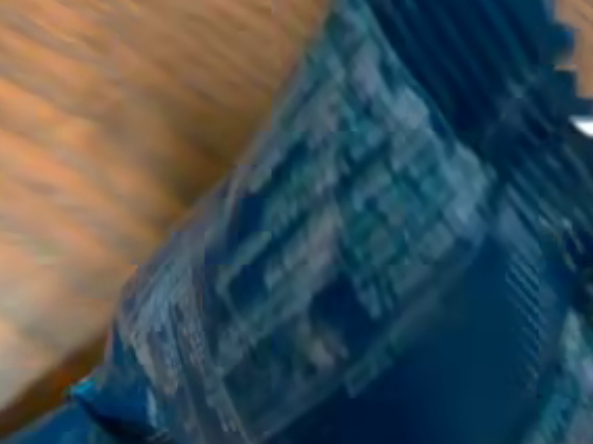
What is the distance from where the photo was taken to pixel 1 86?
0.520 ft

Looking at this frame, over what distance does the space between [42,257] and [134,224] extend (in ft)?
0.076

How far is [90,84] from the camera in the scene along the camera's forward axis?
0.164 metres

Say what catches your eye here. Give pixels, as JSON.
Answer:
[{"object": "blue wrapper", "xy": [441, 344]}]

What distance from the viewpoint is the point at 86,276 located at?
0.164 meters

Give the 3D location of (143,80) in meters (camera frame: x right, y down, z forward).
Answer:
(-0.038, -0.035, 0.167)

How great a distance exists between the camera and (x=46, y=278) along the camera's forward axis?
16.2 cm

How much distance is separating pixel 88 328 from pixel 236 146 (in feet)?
0.191

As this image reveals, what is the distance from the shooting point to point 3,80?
0.159m

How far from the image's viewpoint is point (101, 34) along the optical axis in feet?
0.538

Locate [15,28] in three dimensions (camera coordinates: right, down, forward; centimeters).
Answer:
(-6.6, -4.6, 15.9)

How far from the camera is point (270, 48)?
0.573 ft

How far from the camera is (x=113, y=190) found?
0.165m

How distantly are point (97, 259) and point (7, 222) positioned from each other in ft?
0.074
